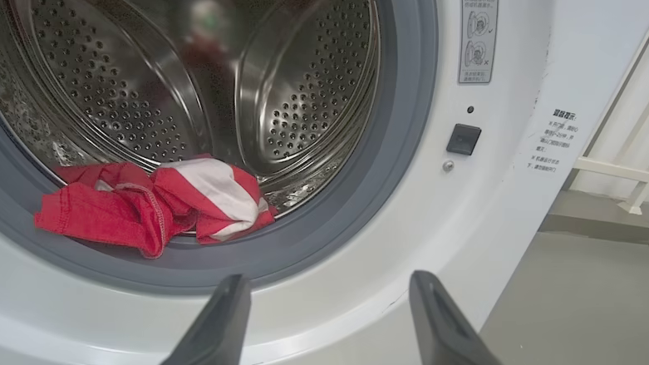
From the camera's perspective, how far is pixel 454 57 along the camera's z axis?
29.0 centimetres

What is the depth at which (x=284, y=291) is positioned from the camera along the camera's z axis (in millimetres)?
351

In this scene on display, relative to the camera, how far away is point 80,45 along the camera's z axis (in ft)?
1.919

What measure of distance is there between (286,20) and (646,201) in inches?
71.74

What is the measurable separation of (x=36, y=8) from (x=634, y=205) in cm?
194.5

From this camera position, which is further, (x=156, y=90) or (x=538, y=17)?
(x=156, y=90)

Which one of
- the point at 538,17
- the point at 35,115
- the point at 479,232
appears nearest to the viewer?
the point at 538,17

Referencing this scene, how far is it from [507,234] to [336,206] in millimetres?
149

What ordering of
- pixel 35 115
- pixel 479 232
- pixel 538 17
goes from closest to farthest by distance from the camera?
pixel 538 17, pixel 479 232, pixel 35 115

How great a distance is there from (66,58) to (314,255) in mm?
487

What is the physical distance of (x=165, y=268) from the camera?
0.326 metres

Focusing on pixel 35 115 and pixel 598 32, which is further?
pixel 35 115

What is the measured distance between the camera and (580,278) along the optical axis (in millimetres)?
1164

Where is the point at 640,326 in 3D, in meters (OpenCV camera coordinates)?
(0.828, 0.371, 0.988)

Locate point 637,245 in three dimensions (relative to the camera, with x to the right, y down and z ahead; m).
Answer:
(1.187, 0.234, 1.480)

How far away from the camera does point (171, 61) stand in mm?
599

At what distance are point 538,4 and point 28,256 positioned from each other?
1.289 feet

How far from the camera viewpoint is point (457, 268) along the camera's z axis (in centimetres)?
34.9

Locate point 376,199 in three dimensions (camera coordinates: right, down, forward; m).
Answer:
(0.042, 0.015, 0.325)

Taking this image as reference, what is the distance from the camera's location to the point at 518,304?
967 millimetres

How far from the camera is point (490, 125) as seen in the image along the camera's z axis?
315 millimetres

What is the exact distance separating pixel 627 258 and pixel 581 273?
338mm

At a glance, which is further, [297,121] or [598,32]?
[297,121]
